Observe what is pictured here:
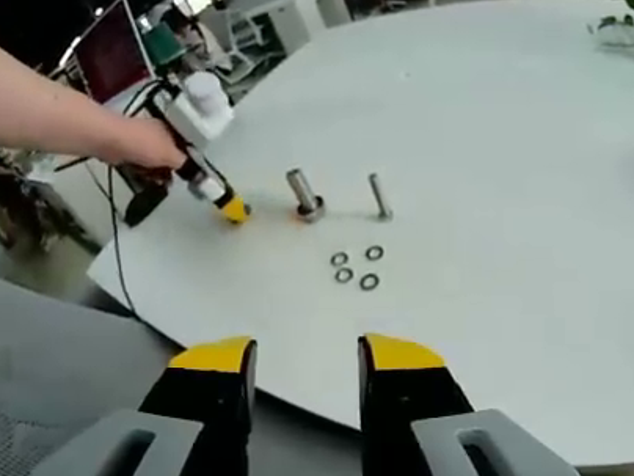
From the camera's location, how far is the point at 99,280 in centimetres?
50.7

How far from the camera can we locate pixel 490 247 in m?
0.28

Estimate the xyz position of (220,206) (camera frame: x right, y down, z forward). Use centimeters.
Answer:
(-12.1, -3.8, 40.4)

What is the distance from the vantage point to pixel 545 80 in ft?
1.32

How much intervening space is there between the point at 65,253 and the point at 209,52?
7.484 feet

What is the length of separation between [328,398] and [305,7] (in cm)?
359.7

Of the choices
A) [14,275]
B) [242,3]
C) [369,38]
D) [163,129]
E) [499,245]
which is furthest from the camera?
[242,3]

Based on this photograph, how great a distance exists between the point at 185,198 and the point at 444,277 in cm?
47.0

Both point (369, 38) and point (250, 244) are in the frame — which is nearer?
point (250, 244)

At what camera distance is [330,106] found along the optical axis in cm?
60.7

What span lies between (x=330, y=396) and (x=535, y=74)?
1.849 feet

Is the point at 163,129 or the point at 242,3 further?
the point at 242,3

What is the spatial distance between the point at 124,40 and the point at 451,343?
2.863 feet

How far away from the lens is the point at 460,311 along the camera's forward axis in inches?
10.18

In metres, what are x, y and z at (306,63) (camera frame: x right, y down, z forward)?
(-0.024, -0.498, 0.862)

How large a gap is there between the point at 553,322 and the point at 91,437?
288 millimetres

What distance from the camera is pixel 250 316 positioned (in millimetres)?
343

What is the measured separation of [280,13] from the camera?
113.18 inches

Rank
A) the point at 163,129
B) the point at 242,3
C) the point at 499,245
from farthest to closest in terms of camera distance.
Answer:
the point at 242,3, the point at 163,129, the point at 499,245

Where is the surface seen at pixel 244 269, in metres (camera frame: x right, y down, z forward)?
(-0.087, 0.039, 0.393)

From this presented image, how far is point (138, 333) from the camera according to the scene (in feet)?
1.25

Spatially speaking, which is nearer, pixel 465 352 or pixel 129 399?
pixel 465 352

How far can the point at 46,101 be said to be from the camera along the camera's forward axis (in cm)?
20.7
